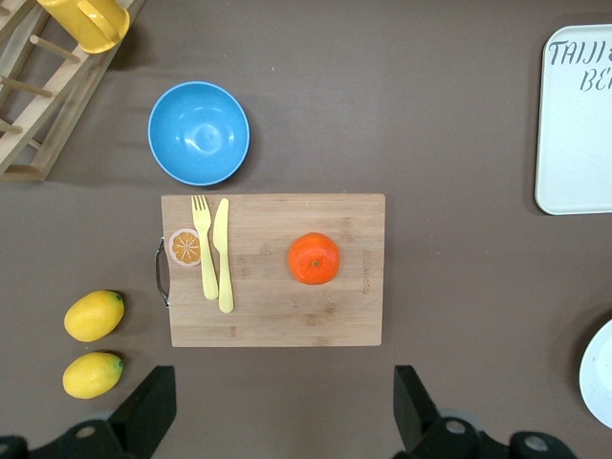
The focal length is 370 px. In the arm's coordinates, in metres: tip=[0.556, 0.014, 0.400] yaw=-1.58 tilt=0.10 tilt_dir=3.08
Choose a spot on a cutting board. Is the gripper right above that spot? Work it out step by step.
Cutting board: at (279, 311)
Where the gripper would land: (303, 225)
Error right in the image ≈ -0.039 m
Error up in the image ≈ -0.131 m
Image right, in the arm's axes = (cos(yaw), sin(yaw)) = (cos(-1.58), sin(-1.58)) = (-0.009, -1.000)
Image up, in the arm's axes = (-sin(yaw), cos(yaw)) = (1.000, -0.009)
Move = error right × image right + error up × image up = -0.039 × (-0.009, -1.000) + (-0.131) × (1.000, -0.009) = (-0.131, 0.040) m
Goal = tip + move = (0.556, 0.014) + (-0.131, 0.040) = (0.425, 0.054) m
Distance to move = √((-0.131)² + 0.040²) = 0.137 m
Lined up (within 0.02 m)? 0.137 ≥ 0.02, so no
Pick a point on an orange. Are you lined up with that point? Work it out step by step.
Orange: at (313, 258)
Where the gripper would land: (303, 225)
Error right in the image ≈ 0.013 m
Error up in the image ≈ -0.035 m
Image right, in the arm's axes = (cos(yaw), sin(yaw)) = (cos(-1.58), sin(-1.58)) = (-0.009, -1.000)
Image up, in the arm's axes = (-sin(yaw), cos(yaw)) = (1.000, -0.009)
Move = error right × image right + error up × image up = 0.013 × (-0.009, -1.000) + (-0.035) × (1.000, -0.009) = (-0.035, -0.013) m
Goal = tip + move = (0.556, 0.014) + (-0.035, -0.013) = (0.521, 0.001) m
Distance to move = √((-0.035)² + (-0.013)²) = 0.037 m
Lined up (within 0.02 m)? 0.037 ≥ 0.02, so no
